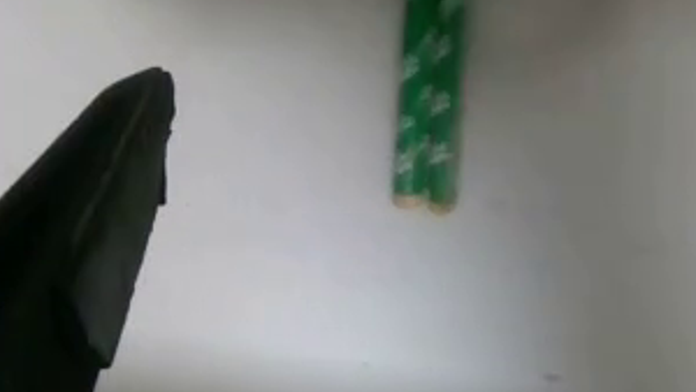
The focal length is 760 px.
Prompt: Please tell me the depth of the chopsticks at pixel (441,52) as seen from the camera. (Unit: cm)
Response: 16.0

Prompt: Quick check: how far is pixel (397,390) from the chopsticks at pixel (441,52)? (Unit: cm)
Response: 9.4

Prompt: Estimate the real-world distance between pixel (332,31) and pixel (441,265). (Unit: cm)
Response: 6.3

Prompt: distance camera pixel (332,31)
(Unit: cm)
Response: 16.2

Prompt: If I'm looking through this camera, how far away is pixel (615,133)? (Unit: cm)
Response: 16.2

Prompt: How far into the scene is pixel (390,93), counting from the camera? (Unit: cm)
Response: 16.6

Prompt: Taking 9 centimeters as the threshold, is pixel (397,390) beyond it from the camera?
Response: Yes

